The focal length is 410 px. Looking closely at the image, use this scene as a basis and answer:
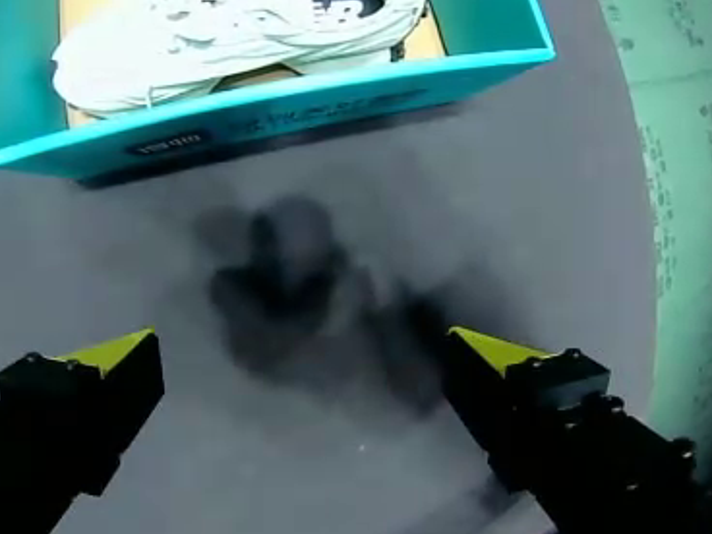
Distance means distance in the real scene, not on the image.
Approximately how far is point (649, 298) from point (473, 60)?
469mm

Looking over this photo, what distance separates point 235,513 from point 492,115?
0.483m

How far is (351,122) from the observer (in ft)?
1.102

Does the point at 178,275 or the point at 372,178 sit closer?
the point at 178,275

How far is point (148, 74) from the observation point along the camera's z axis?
22.1 cm

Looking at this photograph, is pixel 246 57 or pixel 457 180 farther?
pixel 457 180

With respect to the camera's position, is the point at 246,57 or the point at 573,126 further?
the point at 573,126

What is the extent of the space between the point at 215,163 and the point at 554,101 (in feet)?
1.170

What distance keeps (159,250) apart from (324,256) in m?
0.139

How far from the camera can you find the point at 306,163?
13.09 inches

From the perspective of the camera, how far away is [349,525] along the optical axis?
15.69 inches

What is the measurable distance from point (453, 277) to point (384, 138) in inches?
5.67

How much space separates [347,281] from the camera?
355mm

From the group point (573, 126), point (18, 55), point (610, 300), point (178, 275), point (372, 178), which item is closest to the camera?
point (18, 55)

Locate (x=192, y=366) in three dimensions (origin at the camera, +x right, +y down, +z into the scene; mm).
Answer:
(-139, 92, 334)

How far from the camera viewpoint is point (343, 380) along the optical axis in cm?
36.9

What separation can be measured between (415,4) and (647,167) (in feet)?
5.816

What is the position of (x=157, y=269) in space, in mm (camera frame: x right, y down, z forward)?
(-164, 7, 316)

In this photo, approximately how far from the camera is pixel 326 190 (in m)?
0.340

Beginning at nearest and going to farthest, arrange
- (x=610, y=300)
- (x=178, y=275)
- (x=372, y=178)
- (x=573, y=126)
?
1. (x=178, y=275)
2. (x=372, y=178)
3. (x=573, y=126)
4. (x=610, y=300)

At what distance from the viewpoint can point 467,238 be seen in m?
0.379

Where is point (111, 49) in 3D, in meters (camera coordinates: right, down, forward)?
(-0.165, -0.143, 0.212)

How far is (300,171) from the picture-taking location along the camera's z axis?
33.2 centimetres
